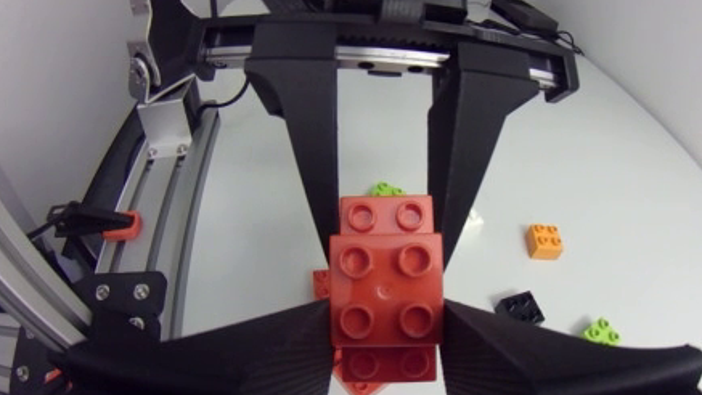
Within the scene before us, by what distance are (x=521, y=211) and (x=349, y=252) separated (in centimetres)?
33.3

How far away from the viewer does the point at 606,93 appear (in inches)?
25.61

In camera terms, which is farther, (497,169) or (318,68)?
(497,169)

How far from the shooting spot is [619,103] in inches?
24.44

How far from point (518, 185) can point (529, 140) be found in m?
0.12

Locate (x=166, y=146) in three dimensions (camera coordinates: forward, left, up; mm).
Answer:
(374, 210, 58)

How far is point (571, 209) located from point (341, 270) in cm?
38.6

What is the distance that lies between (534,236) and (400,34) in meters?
0.28

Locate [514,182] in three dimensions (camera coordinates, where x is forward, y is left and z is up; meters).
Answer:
(0.414, -0.198, 0.020)

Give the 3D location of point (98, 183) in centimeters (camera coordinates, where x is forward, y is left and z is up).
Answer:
(144.1, 120.8, 7.6)

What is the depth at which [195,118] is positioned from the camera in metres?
0.40

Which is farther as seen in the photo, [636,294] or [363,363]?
[636,294]

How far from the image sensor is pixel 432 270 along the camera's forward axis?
101mm

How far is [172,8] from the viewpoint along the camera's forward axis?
0.32m

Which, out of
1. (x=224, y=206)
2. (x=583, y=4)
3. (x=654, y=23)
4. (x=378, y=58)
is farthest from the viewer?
(x=583, y=4)

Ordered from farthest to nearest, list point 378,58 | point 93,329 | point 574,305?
point 574,305
point 93,329
point 378,58

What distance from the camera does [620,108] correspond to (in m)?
0.61

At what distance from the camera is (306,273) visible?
0.32 metres

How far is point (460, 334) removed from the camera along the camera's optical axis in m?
0.08

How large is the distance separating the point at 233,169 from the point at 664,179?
65.1 centimetres

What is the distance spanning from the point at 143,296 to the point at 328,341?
0.21 m

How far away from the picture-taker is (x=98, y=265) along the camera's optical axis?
0.876 feet

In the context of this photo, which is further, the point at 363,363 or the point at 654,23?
the point at 654,23
